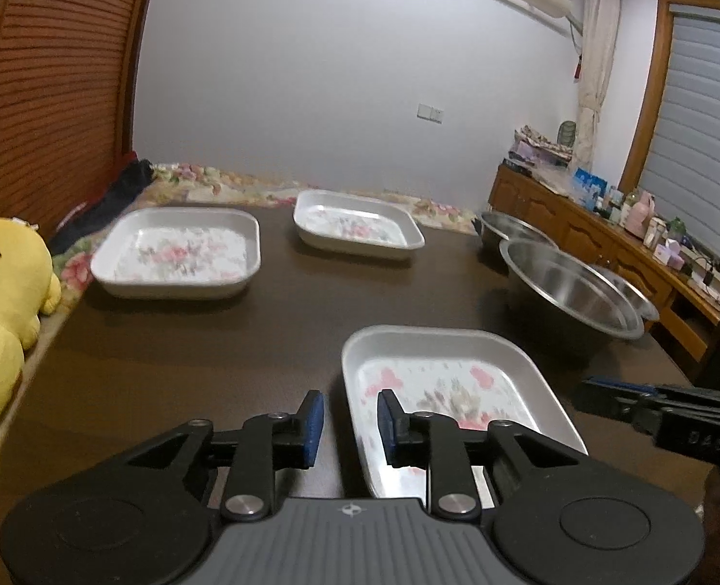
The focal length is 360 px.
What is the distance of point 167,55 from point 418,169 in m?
1.749

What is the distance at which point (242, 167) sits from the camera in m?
2.027

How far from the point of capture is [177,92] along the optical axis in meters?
1.695

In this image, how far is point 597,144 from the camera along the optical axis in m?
1.770

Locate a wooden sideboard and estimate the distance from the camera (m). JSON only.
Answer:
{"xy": [586, 232], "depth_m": 1.472}

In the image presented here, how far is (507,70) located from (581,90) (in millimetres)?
503

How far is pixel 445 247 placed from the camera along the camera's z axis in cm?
46.2

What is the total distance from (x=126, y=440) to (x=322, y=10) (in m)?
2.228

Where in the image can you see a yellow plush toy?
(1, 309)

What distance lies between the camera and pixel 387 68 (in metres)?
1.843

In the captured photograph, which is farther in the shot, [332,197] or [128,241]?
[332,197]

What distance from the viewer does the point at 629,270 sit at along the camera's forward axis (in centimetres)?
120.7

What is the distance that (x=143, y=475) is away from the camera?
0.060 m

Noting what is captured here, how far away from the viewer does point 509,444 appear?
78 mm

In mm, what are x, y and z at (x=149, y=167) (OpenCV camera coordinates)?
(-742, -456, 1064)

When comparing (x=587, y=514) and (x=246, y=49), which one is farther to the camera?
(x=246, y=49)

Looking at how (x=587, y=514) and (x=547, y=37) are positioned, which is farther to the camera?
(x=547, y=37)

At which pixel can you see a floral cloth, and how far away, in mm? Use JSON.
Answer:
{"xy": [234, 184], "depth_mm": 1322}

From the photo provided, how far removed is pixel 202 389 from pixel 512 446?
0.565ft

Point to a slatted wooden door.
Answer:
(55, 107)

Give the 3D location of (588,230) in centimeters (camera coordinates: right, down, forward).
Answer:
(109.7, -31.6, 146.2)

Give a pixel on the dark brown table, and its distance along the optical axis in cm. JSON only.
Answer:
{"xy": [195, 347], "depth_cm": 21.6}
